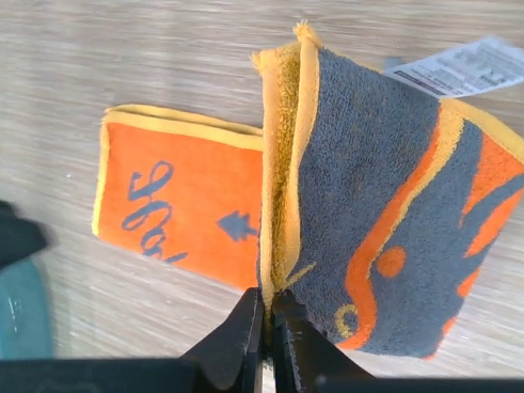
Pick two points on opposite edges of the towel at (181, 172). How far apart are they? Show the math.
True size ≈ 12.5 cm
Opposite edges: (173, 263), (187, 113)
Apparent size = √((187 − 173)² + (263 − 113)²) = 151 px
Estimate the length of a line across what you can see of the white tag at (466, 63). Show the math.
True size ≈ 2.9 cm
Opposite edges: (462, 46), (474, 94)
Apparent size = √((474 − 462)² + (94 − 46)²) = 49 px
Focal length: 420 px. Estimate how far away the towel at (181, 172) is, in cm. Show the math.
Depth = focal length × true size ÷ apparent size = 420 × 12.5 ÷ 151 = 34.8 cm
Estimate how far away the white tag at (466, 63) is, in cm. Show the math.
Depth = focal length × true size ÷ apparent size = 420 × 2.9 ÷ 49 = 24.9 cm
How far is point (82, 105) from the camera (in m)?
0.38
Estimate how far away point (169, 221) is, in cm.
35.8
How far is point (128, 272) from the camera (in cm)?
40.6
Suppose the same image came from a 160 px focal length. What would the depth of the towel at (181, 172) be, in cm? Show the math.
Depth = focal length × true size ÷ apparent size = 160 × 12.5 ÷ 151 = 13.2 cm
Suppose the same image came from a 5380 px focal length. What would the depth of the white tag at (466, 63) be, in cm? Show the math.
Depth = focal length × true size ÷ apparent size = 5380 × 2.9 ÷ 49 = 318.4 cm
